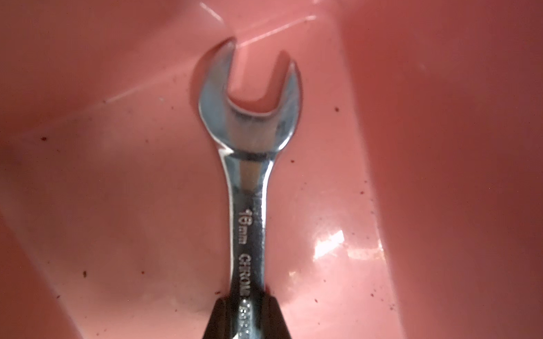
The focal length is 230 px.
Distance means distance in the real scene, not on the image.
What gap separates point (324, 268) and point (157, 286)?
0.06 meters

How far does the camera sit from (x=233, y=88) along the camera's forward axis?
7.2 centimetres

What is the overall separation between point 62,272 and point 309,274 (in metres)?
0.09

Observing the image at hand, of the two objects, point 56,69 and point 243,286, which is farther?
point 243,286

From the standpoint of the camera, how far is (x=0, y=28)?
5.5cm

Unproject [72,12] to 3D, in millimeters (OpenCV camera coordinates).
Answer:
(-53, -39, 57)

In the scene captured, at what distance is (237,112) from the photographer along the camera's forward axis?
0.238 feet

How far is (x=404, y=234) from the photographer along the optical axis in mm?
85

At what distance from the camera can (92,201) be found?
7.4cm

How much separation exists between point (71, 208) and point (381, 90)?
109 mm

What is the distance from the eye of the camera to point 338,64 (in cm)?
7.4

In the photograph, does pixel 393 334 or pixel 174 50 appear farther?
pixel 393 334

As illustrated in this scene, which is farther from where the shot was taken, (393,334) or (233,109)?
(393,334)

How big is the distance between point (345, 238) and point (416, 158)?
0.03 metres

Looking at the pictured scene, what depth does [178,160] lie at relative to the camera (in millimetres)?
76

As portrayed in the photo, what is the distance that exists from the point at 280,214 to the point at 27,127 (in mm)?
89

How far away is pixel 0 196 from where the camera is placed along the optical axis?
0.239ft

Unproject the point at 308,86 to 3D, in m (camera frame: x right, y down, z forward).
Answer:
(0.011, -0.024, 0.075)

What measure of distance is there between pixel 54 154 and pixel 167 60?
4.9 centimetres

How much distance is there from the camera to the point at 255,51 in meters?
0.07

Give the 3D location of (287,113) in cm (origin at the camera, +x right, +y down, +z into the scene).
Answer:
(0.5, -1.6, 7.4)
